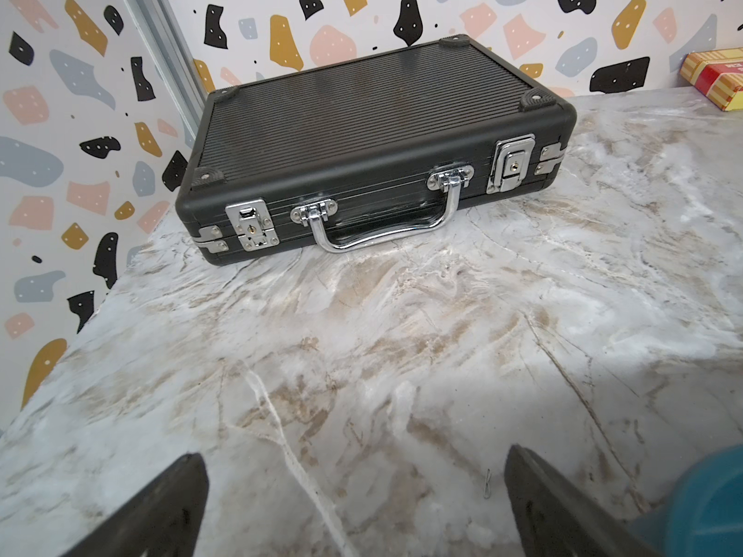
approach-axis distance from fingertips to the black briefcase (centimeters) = 19.4
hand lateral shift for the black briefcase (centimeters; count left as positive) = -1.2
